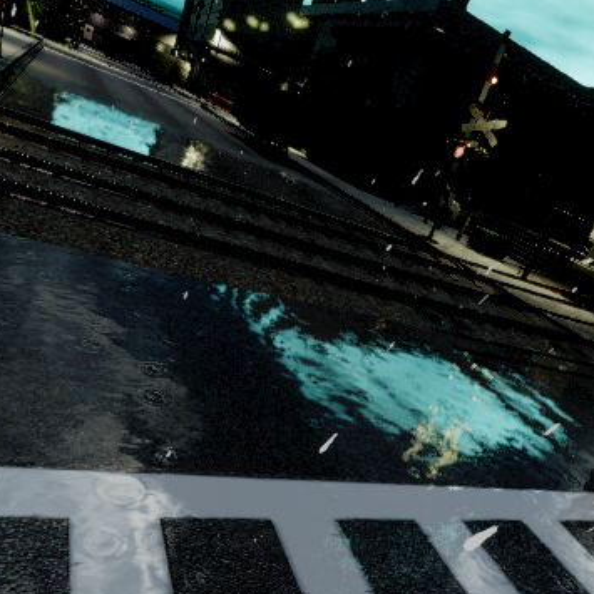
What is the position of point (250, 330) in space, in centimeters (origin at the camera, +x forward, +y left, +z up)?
(718, 61, -49)

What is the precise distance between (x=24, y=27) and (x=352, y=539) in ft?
247

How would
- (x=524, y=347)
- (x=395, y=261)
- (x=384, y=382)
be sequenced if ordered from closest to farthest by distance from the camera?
(x=384, y=382), (x=524, y=347), (x=395, y=261)

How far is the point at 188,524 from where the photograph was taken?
3.50m

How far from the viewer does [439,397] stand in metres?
7.36

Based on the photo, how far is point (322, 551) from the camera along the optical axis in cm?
368

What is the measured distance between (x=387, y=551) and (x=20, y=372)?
3355 mm

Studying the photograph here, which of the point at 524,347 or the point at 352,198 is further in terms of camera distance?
the point at 352,198

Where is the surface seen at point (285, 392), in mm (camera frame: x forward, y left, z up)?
(5851, 122, -1082)

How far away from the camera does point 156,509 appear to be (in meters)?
3.54

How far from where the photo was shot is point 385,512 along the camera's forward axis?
439 centimetres

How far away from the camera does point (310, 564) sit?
3520 mm

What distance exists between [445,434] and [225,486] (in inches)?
130

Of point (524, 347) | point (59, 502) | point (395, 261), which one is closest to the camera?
point (59, 502)

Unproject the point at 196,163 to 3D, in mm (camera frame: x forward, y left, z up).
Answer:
(20082, 3530, 4590)

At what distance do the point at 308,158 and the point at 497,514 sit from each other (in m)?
41.0

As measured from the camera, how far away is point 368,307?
33.7 ft

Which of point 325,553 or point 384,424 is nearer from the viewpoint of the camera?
point 325,553

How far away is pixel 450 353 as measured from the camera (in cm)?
954

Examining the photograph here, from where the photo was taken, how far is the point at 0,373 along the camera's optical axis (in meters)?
4.39

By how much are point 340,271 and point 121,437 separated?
835 cm

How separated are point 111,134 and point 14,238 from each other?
1258 centimetres

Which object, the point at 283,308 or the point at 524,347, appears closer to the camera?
the point at 283,308
